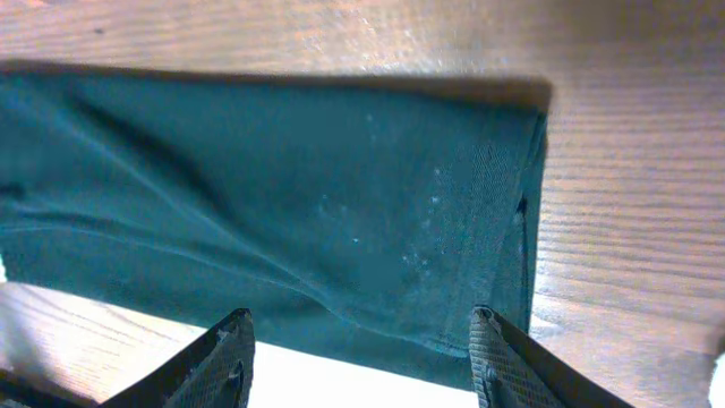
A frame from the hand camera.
Relative to my fingertips, how far to the side is the T-shirt at <283, 194>?
Answer: 43 mm left
How far must you still advance to be level with the T-shirt at <283, 194>?
Answer: 120 mm
